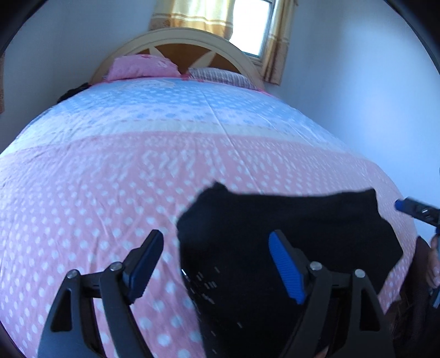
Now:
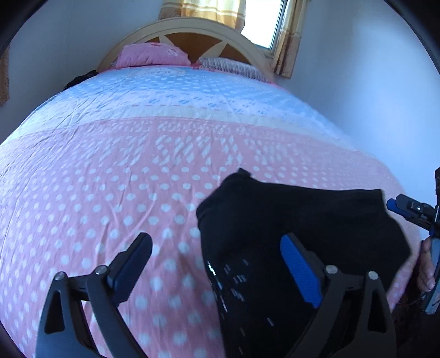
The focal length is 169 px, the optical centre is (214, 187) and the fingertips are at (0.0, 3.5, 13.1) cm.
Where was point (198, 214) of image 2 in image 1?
[178, 226]
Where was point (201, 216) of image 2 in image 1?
[180, 227]
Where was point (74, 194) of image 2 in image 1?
[68, 208]
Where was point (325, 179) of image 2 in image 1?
[309, 184]
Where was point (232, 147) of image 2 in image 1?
[216, 159]
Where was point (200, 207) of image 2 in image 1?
[180, 219]
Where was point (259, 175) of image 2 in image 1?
[241, 186]
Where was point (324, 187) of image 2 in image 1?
[308, 192]
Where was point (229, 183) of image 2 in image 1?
[205, 196]
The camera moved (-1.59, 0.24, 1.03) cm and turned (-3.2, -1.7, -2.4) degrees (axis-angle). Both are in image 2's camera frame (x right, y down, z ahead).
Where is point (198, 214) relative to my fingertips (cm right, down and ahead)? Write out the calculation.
In image 1: (178, 226)
Lens distortion: too large to triangulate
Estimated depth ≈ 14.1 cm
Right of the camera = (x - centre x) * depth / focal length = (198 - 214) * 14.1 / 169 = -1.3 cm
Down from the camera = (y - centre y) * depth / focal length = (214 - 187) * 14.1 / 169 = 2.3 cm
From the fingertips = (right, down, depth) - fingertips = (-1.3, 2.3, 14.1) - (0.0, 3.5, 13.1) = (-1.3, -1.2, 1.0) cm
Would the fingertips close on that exact spot? maybe
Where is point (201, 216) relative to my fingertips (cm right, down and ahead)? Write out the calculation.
In image 1: (180, 227)
Lens distortion: too large to triangulate
Estimated depth ≈ 13.8 cm
Right of the camera = (x - centre x) * depth / focal length = (201 - 214) * 13.8 / 169 = -1.1 cm
Down from the camera = (y - centre y) * depth / focal length = (216 - 187) * 13.8 / 169 = 2.4 cm
From the fingertips = (right, down, depth) - fingertips = (-1.1, 2.4, 13.8) - (0.0, 3.5, 13.1) = (-1.1, -1.1, 0.7) cm
Would the fingertips close on that exact spot? maybe
